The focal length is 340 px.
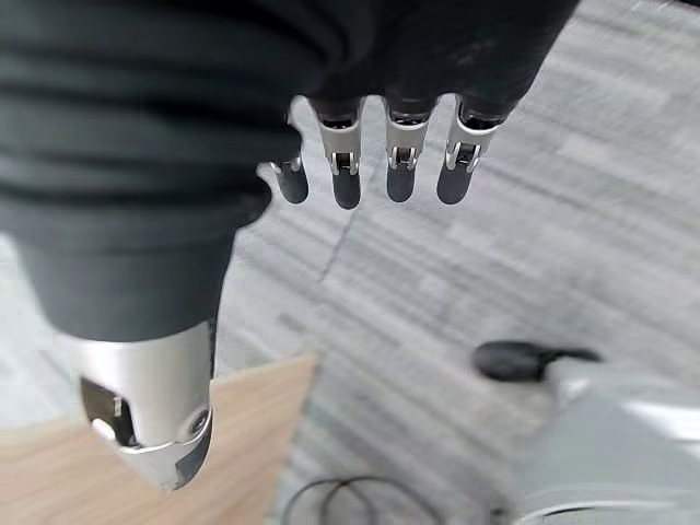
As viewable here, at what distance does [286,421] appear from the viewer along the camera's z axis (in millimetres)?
644

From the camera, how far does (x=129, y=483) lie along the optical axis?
0.345 meters

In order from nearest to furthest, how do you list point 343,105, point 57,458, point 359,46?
point 359,46 → point 343,105 → point 57,458

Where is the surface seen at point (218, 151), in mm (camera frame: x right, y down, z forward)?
(-18, -20, 54)

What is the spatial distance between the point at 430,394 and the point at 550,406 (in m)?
0.184

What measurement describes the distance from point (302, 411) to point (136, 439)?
686 mm

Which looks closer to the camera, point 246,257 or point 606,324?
point 606,324

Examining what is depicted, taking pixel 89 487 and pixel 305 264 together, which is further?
pixel 305 264

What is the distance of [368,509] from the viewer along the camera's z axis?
0.652 metres

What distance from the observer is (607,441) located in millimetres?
250

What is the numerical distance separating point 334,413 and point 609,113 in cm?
69.9

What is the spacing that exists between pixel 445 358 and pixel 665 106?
0.509m

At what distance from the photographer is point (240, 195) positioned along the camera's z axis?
0.061 metres

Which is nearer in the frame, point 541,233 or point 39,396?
point 541,233

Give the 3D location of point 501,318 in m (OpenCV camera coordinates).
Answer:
(0.282, 0.067, 0.579)

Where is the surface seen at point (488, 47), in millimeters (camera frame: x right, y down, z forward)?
(32, -48, 72)

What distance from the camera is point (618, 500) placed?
0.205 metres

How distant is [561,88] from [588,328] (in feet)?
1.283

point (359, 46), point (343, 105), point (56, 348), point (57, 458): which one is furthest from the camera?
point (56, 348)

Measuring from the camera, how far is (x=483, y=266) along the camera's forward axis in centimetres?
59.5

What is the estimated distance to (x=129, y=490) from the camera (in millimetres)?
348

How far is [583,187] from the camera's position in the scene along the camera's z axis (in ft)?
1.786

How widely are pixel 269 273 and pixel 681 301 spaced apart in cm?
70.3
